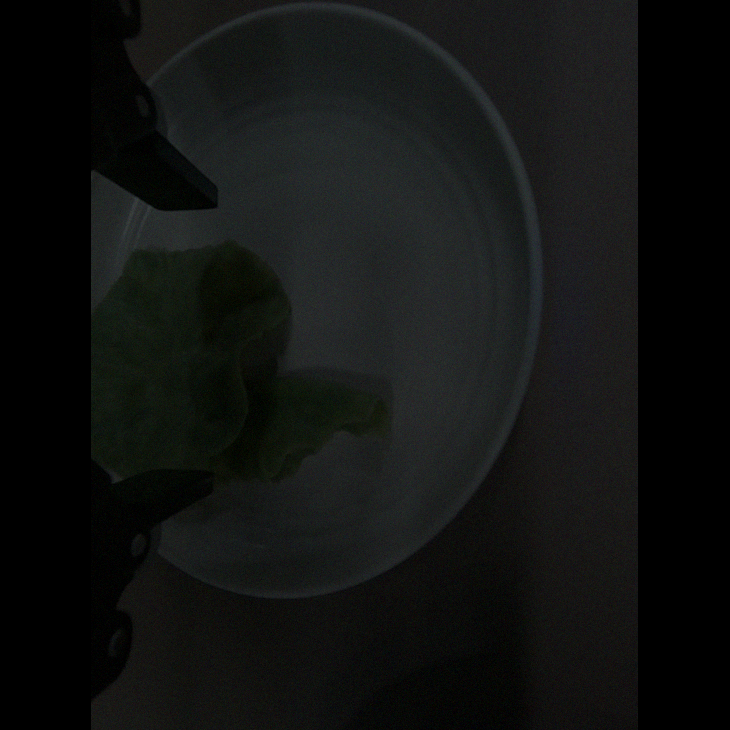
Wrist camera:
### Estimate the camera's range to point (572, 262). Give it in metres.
0.128 meters.

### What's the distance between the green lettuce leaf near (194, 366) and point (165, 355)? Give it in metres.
I get 0.019 meters.

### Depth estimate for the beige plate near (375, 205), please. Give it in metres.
Roughly 0.152 meters.

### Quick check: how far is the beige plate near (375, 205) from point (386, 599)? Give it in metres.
Around 0.136 meters.

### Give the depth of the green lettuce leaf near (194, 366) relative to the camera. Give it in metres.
Close to 0.170 meters.

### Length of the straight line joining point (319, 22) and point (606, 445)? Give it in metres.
They're about 0.157 meters apart.

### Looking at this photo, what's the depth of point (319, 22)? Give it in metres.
The depth is 0.141 meters.

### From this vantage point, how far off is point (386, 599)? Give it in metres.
Its depth is about 0.152 meters.

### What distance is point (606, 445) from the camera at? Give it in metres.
Roughly 0.123 meters.

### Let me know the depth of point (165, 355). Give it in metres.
Around 0.179 meters.

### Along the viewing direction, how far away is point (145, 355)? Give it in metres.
About 0.182 meters from the camera.

